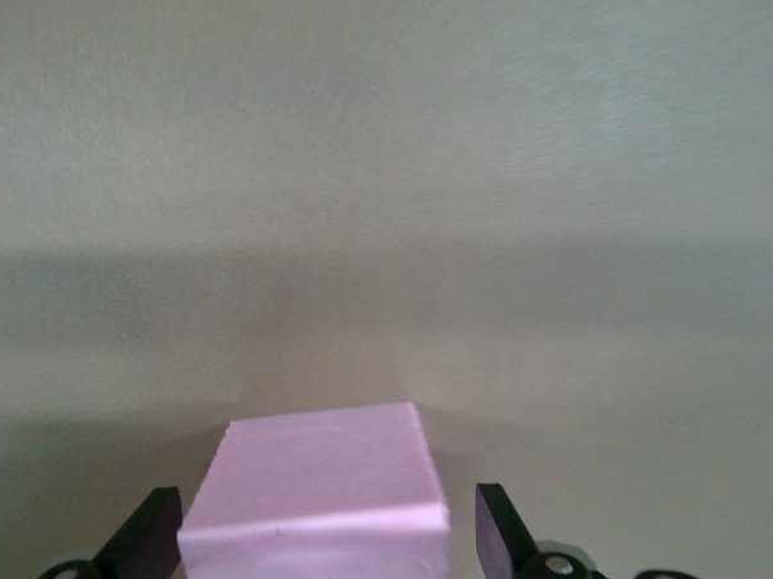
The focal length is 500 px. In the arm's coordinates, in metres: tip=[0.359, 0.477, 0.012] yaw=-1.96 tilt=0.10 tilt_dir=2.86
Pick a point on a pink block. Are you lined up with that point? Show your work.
Pink block: pixel (317, 518)
Where the gripper would land: (329, 494)
Error right in the image ≈ 0.000 m
Error up in the image ≈ 0.022 m, after correcting for the viewing angle (in raw pixels, the point is below the landing spot)
Image right, in the arm's axes = (cos(yaw), sin(yaw)) = (cos(-1.96), sin(-1.96)) = (-0.379, -0.925)
Image up, in the arm's axes = (-sin(yaw), cos(yaw)) = (0.925, -0.379)
Move = error right · image right + error up · image up = 0.000 · (-0.379, -0.925) + 0.022 · (0.925, -0.379) = (0.020, -0.008) m
Goal = tip + move = (0.359, 0.477) + (0.020, -0.008) = (0.379, 0.469) m
Distance to move = √(0.020² + (-0.008)²) = 0.022 m
Lined up (within 0.02 m)? 0.022 ≥ 0.02, so no
